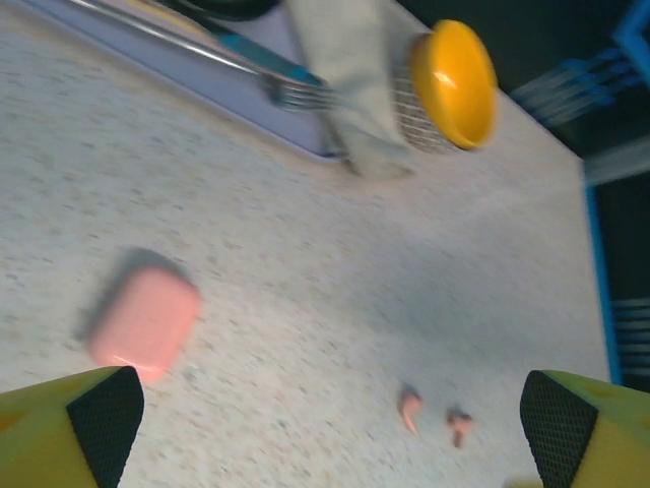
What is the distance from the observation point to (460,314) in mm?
403

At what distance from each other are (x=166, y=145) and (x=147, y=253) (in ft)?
0.23

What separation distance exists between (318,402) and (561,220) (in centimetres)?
52.1

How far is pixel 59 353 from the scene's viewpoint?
19.7 cm

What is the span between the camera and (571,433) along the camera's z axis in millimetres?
74

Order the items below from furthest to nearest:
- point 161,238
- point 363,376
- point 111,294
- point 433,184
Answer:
point 433,184 → point 363,376 → point 161,238 → point 111,294

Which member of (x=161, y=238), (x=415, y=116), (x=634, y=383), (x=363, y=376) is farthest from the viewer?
(x=634, y=383)

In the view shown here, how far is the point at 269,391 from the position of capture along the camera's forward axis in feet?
0.85

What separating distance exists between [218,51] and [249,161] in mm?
80

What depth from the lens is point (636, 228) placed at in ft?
2.22

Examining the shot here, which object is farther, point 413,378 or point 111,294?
point 413,378

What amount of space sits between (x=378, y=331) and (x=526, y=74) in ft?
1.49

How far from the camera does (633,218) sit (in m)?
0.69

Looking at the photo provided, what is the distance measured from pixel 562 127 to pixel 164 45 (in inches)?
25.35

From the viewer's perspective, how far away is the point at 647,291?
2.106ft

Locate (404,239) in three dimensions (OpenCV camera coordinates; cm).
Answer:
(7.5, -0.4, 37.4)

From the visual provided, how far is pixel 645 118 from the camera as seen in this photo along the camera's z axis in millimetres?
623

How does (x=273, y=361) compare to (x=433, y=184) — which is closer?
(x=273, y=361)

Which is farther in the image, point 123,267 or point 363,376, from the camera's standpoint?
point 363,376

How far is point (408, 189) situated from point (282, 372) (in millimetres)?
220

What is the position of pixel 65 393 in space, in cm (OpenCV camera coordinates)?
(-4.9, 2.8, 7.4)

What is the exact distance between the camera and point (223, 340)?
249mm

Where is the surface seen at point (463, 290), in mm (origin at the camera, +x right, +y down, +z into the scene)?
(146, 49, 415)
